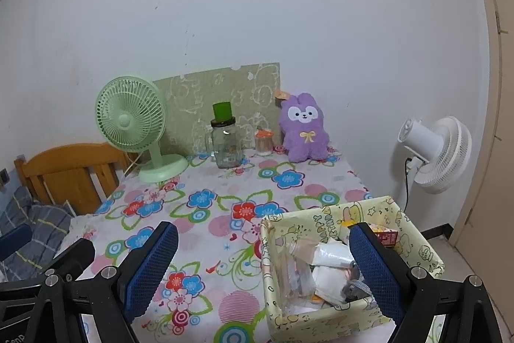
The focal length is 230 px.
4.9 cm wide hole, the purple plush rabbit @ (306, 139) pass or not nope
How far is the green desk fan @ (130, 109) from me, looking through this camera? about 49.5 cm
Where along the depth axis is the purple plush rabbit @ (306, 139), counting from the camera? about 63.8 cm
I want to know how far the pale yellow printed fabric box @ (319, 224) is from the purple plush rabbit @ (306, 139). about 37.0 cm
